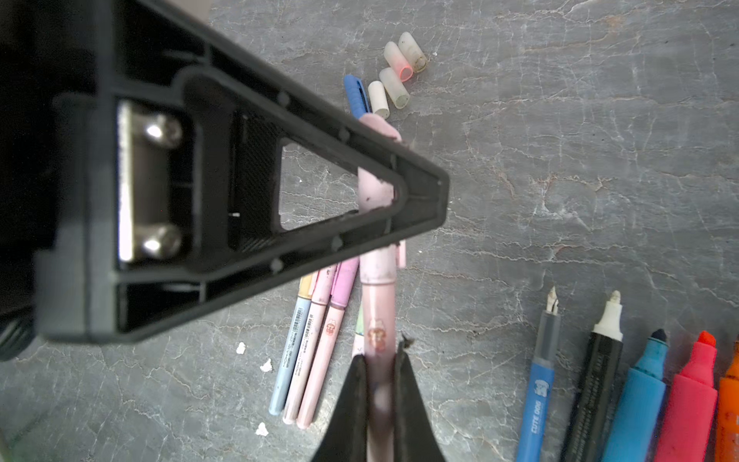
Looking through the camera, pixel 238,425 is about 8.1 inches away.
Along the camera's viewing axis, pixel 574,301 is 6.7 inches out.
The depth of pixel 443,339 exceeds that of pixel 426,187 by 4.2 inches.
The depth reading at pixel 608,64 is 8.1 inches.
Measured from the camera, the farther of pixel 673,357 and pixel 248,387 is pixel 248,387.
